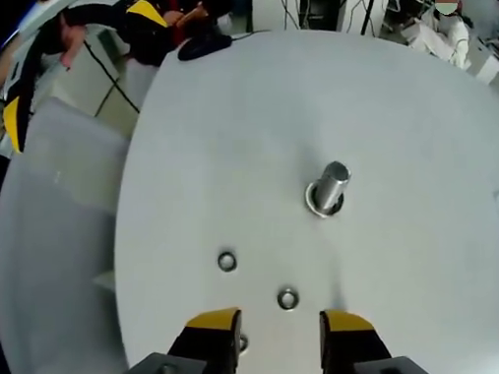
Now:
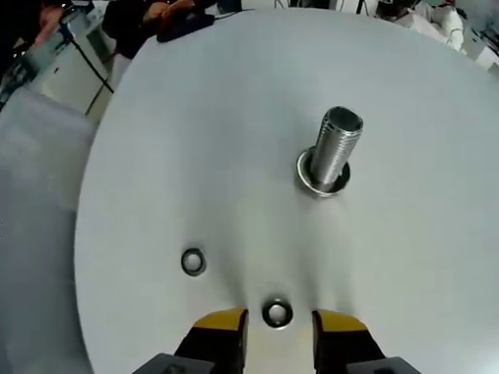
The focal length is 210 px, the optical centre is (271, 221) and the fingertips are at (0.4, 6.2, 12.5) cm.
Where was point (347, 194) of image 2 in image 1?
[342, 214]
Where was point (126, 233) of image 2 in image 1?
[166, 238]
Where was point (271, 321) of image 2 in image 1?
[283, 304]
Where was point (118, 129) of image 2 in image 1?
[150, 148]
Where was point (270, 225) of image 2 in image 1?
[284, 237]
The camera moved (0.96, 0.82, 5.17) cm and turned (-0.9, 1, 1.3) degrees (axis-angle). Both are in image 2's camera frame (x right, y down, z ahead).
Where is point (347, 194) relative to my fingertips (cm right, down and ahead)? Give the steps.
Match in image 1: (342, 214)
Lens distortion: too large to triangulate
Depth ≈ 14.1 cm
Right of the camera ≈ 5.4 cm
Down from the camera ≈ -2.0 cm
Offset = (right, down, depth) − fingertips = (5.4, -2.0, 14.1) − (0.4, 6.2, 12.5) = (5.0, -8.2, 1.6) cm
Between the fingers? no
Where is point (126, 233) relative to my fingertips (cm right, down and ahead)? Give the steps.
Match in image 1: (166, 238)
Lens distortion: too large to triangulate
Depth ≈ 13.8 cm
Right of the camera ≈ -11.5 cm
Down from the camera ≈ 0.9 cm
Offset = (right, down, depth) − fingertips = (-11.5, 0.9, 13.8) − (0.4, 6.2, 12.5) = (-11.9, -5.3, 1.3) cm
Between the fingers? no
